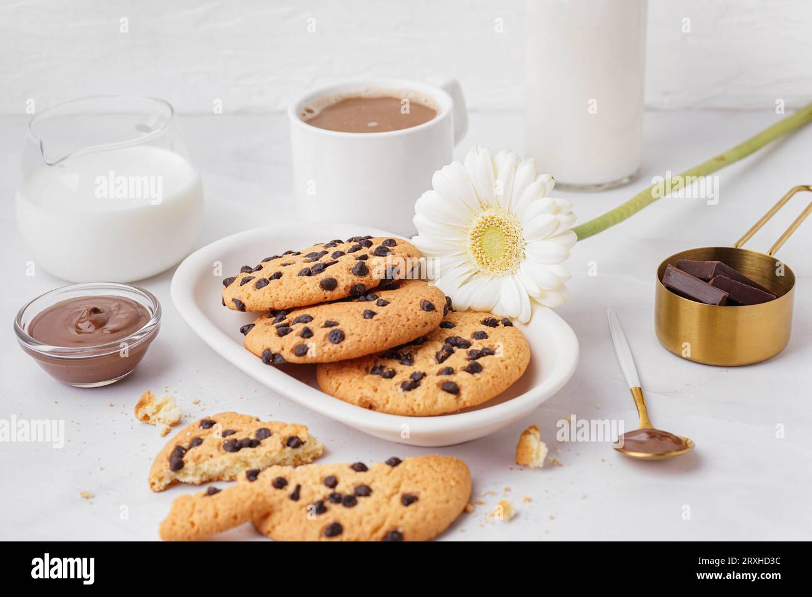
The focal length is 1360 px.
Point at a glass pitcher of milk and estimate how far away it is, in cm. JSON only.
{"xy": [107, 190], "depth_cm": 74.9}
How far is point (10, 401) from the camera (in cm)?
66.3
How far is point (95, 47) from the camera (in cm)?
98.8
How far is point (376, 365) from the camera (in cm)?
61.9
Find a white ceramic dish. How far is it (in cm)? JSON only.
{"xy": [301, 379], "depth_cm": 64.8}
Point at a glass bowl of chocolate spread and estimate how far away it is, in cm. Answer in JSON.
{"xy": [89, 331], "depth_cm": 66.7}
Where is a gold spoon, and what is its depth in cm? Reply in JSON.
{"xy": [647, 432], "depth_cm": 61.4}
